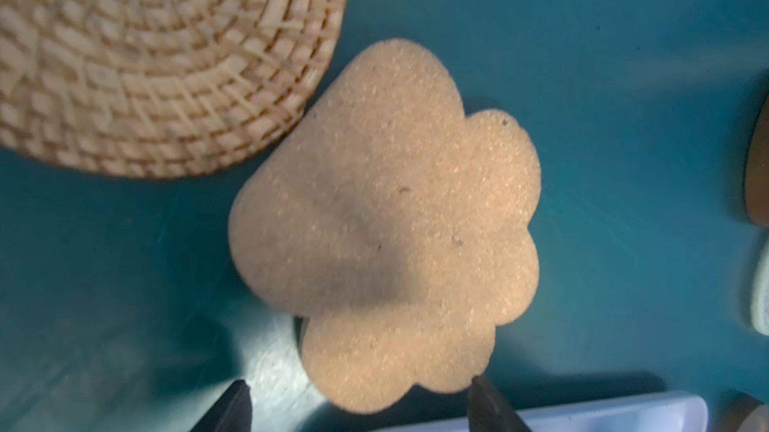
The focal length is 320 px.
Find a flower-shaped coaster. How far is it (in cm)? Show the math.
Position in the image: (383, 214)
Edge pixels: (299, 351), (507, 113)
Span in pixels = √((507 - 299)² + (351 - 113)²) = 316 px
True span ≈ 10.7 cm
Depth = focal length · true span / span in pixels = 320 · 10.7 / 316 = 10.8 cm
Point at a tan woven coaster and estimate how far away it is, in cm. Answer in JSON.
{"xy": [105, 31], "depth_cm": 7.0}
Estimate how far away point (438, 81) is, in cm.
10.6
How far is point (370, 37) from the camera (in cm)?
9.9
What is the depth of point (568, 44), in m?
0.13
